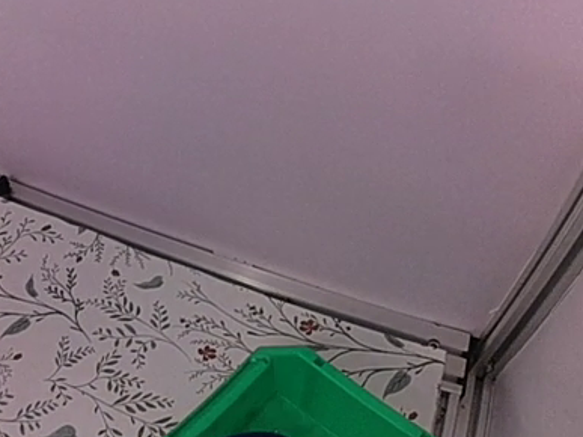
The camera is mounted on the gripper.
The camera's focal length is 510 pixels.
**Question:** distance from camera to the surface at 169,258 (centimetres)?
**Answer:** It's roughly 49.7cm from the lens.

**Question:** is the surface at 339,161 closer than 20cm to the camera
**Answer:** Nope.

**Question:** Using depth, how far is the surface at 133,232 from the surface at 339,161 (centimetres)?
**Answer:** Just about 24.2cm.

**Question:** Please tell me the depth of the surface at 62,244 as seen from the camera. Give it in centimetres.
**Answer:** Roughly 48.8cm.

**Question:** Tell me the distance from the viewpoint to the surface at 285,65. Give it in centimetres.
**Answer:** I'd say 34.8cm.

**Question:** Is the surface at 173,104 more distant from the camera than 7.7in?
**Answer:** Yep.

